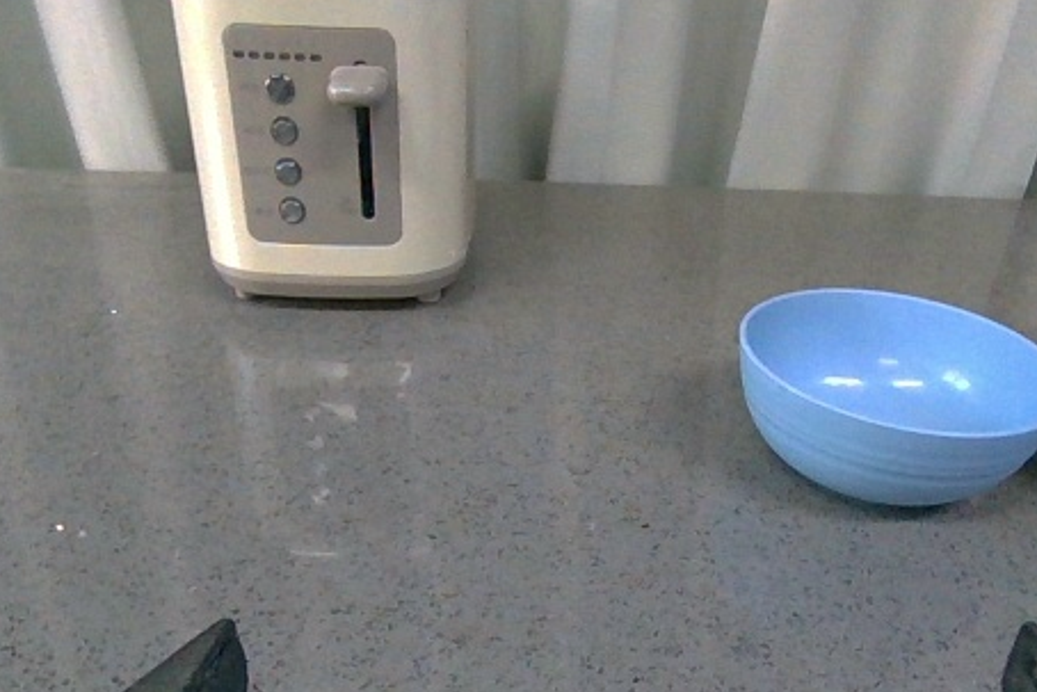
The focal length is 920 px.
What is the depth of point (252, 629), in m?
0.313
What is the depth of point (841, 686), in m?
0.300
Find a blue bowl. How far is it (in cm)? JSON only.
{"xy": [903, 389], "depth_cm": 44.1}
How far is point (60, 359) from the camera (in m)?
0.479
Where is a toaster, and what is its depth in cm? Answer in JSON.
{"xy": [330, 108], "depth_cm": 46.2}
